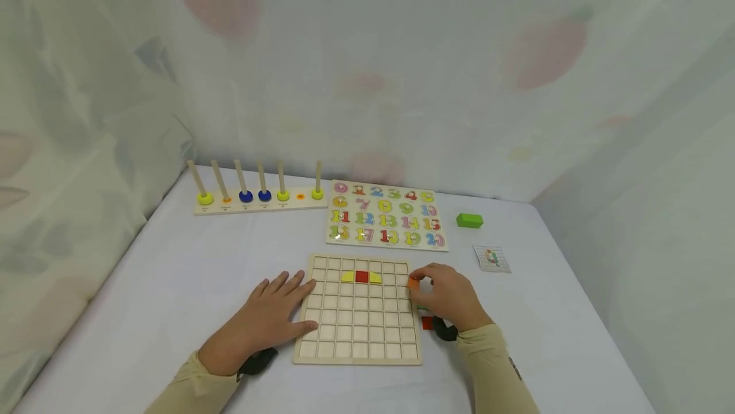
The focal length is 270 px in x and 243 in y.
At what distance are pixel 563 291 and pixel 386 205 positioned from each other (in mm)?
490

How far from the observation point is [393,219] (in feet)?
2.298

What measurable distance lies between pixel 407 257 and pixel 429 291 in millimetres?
140

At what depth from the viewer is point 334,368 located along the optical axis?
0.446m

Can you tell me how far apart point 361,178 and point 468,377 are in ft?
1.804

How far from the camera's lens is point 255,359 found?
416mm

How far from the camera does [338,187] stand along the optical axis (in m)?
0.743

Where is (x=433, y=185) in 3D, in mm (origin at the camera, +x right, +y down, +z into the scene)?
(177, -70, 814)

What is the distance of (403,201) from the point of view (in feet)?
2.480

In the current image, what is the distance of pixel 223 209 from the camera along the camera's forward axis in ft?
2.040

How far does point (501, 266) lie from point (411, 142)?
41.2 centimetres

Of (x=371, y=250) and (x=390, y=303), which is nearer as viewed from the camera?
(x=390, y=303)

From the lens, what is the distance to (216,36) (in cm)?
53.4

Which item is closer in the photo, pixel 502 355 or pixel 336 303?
pixel 502 355

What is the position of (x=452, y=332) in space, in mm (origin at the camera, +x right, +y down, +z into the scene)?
(136, 244, 471)

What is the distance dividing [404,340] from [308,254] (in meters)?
0.270

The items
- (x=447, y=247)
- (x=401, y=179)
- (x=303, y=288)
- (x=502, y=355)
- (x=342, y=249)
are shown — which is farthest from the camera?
(x=401, y=179)

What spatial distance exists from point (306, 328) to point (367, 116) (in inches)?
20.24

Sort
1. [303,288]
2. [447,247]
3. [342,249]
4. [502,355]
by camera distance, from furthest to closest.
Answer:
[447,247] > [342,249] > [303,288] > [502,355]

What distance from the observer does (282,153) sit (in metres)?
0.694

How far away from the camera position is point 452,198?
84.5 cm

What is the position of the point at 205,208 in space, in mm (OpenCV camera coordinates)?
(-387, 4, 614)

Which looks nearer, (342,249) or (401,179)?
(342,249)
